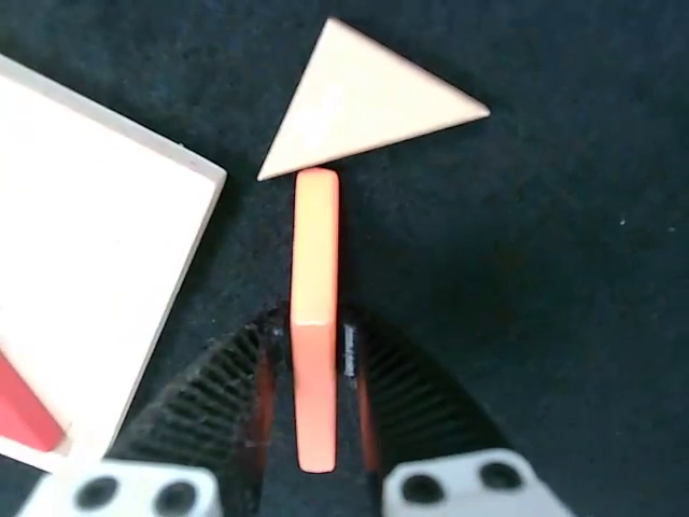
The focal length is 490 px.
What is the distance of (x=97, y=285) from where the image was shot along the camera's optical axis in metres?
0.128

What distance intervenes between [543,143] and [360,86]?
0.146 ft

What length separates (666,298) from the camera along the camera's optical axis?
129mm

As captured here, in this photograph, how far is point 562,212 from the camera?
118mm

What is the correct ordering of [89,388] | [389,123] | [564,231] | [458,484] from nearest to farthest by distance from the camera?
[458,484]
[389,123]
[564,231]
[89,388]

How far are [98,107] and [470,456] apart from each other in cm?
10.3

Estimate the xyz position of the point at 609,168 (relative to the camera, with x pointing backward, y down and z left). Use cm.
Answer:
(-11.3, -1.9, -6.2)

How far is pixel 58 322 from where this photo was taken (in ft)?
0.440

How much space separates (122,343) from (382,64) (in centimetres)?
10.1

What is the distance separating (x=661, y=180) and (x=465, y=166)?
46 millimetres

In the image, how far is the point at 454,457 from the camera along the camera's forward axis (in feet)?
0.261

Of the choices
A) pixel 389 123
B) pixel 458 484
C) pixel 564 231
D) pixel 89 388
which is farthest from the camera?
pixel 89 388

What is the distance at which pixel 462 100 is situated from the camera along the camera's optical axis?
0.098m

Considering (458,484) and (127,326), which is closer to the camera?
(458,484)

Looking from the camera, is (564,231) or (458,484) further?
(564,231)

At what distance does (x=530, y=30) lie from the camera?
0.326 ft

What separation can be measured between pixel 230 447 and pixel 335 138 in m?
0.062

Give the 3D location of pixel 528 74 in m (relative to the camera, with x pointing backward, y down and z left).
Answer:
(-0.103, -0.037, -0.040)

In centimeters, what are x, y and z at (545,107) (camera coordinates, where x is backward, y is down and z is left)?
(-10.6, -3.1, -4.5)

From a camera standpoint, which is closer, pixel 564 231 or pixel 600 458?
pixel 564 231

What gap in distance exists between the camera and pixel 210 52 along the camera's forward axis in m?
0.103

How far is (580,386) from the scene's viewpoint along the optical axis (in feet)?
0.468
